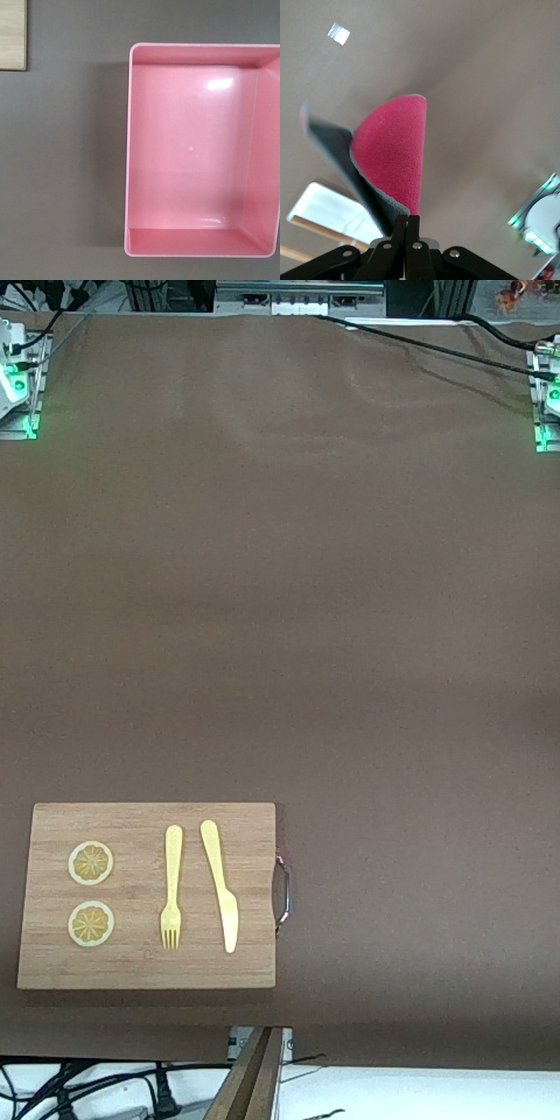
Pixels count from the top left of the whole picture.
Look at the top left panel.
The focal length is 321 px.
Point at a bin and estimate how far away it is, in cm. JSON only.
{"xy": [206, 241], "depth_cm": 55.0}
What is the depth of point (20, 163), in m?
0.580
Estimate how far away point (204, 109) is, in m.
0.558
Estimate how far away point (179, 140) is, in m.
0.568
